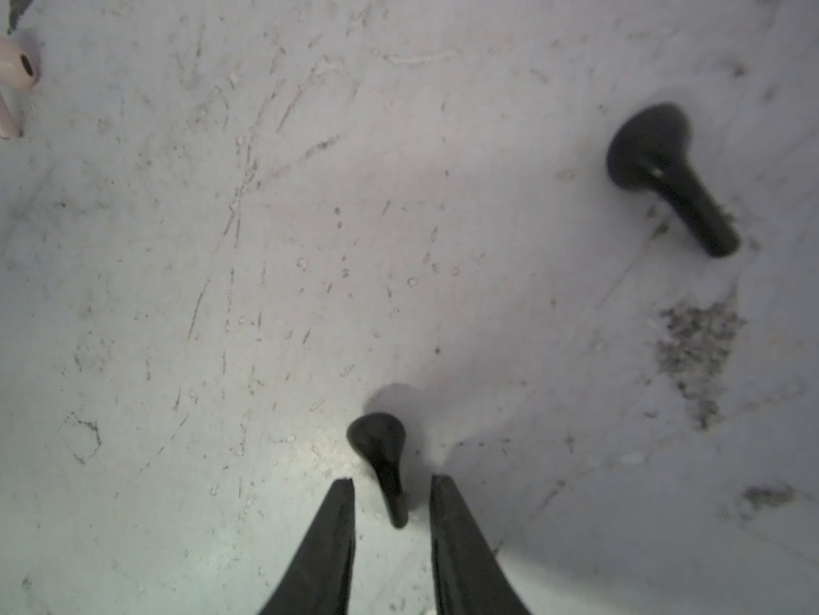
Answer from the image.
end effector tip to the pink earbud located at [2, 69] distance - 194 millimeters
lateral correction for the black earbud located at [380, 437] - 3 millimeters left
vertical error from the gripper axis to the black earbud located at [380, 437], wrist view - 12 millimeters up
